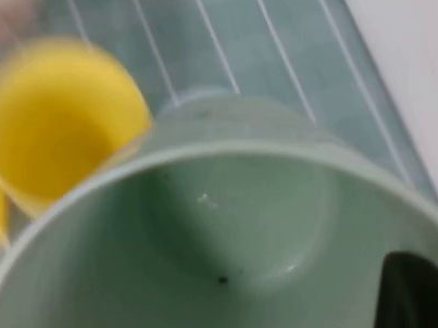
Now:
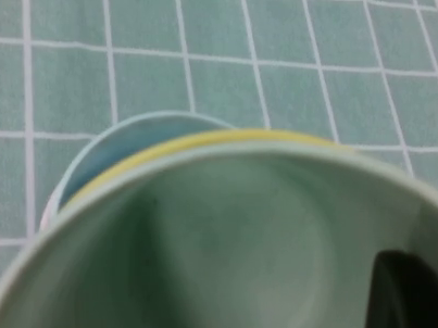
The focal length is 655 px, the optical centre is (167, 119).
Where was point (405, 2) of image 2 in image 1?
out of view
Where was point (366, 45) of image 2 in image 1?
out of view
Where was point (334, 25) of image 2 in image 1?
out of view
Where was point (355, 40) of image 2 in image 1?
out of view
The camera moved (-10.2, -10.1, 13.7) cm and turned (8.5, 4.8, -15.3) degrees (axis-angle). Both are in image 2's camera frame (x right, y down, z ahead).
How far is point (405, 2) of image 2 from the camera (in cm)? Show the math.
Same point in image 1: out of view, so can't triangulate
Estimated depth: about 41.5 cm
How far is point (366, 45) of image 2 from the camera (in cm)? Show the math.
Same point in image 1: out of view, so can't triangulate
Estimated depth: about 38.5 cm
